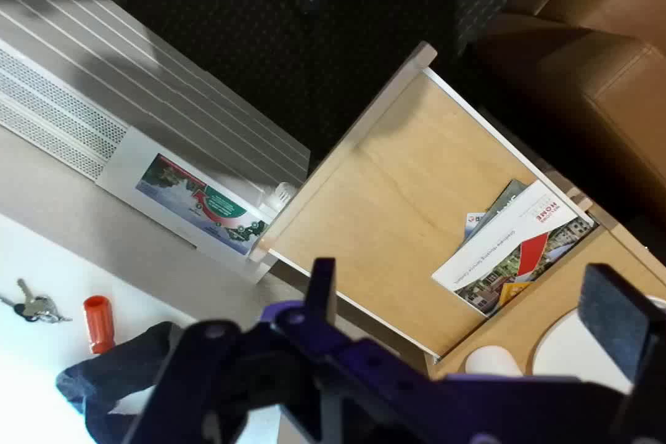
Question: Setting something down next to the red cylinder at <100, 324> but not between the leaflets at <514, 246> and the red cylinder at <100, 324>, which side of the red cylinder at <100, 324> should it go, right or left?
Answer: left

Question: Which of the red cylinder at <100, 324> or the leaflets at <514, 246> could be slid left, as the camera sees it, without getting any closer to the other?
Answer: the red cylinder

Question: If someone accidentally deleted half the image and the part of the white plate at <570, 354> survived, which half went, left or right?
Answer: left

